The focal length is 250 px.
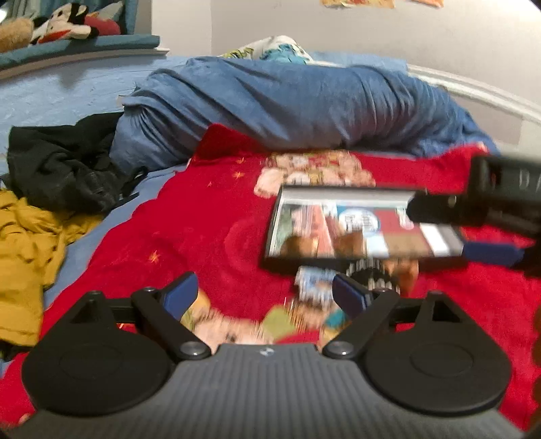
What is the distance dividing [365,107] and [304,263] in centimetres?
56.5

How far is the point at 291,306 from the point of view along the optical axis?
0.297m

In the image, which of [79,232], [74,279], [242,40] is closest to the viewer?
[74,279]

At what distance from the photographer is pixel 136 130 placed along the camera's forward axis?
643 mm

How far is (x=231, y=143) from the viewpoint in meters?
0.703

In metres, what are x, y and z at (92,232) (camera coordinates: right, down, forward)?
(-0.383, 0.039, 0.454)

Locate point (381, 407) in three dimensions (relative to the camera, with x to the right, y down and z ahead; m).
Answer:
(0.024, 0.040, 0.037)

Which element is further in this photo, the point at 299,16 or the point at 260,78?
the point at 299,16

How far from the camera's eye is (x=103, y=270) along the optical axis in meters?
0.324

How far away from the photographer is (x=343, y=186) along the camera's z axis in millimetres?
494

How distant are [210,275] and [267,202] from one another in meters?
0.226

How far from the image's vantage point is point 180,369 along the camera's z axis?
5.0 centimetres

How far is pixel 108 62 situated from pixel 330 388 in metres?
1.139

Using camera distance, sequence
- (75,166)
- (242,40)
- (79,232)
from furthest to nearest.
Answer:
(242,40) → (75,166) → (79,232)

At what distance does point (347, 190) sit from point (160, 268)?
378mm

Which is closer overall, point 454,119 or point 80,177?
point 80,177

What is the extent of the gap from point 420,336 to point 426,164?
2.611ft

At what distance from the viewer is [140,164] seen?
27.11 inches

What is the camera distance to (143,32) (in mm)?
865

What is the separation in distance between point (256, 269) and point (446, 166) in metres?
0.684

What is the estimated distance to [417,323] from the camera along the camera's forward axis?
0.214 ft

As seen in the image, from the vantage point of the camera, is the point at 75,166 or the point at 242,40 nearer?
the point at 75,166

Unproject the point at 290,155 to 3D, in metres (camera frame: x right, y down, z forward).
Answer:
(0.070, -0.183, 0.754)
